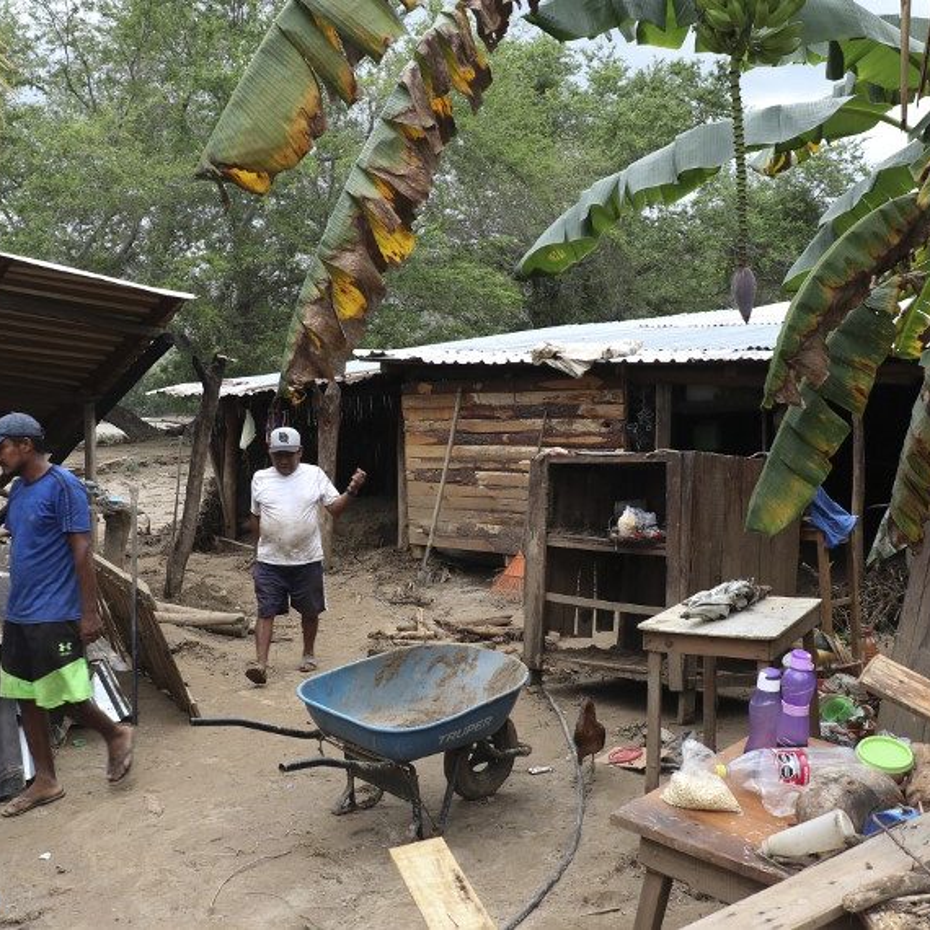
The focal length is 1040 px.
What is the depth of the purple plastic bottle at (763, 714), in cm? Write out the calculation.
Endpoints: (767, 666), (760, 749)
Actual size ≈ 35.1 cm
Apparent size = √((767 - 760)² + (749 - 666)²) = 83 px
Depth = focal length · actual size / apparent size = 1040 · 35.1 / 83 = 439.8 cm
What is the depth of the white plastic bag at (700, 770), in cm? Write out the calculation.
Endpoints: (660, 797), (736, 797)
Actual size ≈ 26.6 cm
Apparent size = 736 - 660 = 76 px
Depth = focal length · actual size / apparent size = 1040 · 26.6 / 76 = 364.0 cm
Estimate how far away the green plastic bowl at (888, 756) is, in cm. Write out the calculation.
Endpoints: (857, 743), (914, 764)
Actual size ≈ 22.2 cm
Apparent size = √((914 - 857)² + (764 - 743)²) = 61 px
Depth = focal length · actual size / apparent size = 1040 · 22.2 / 61 = 378.5 cm
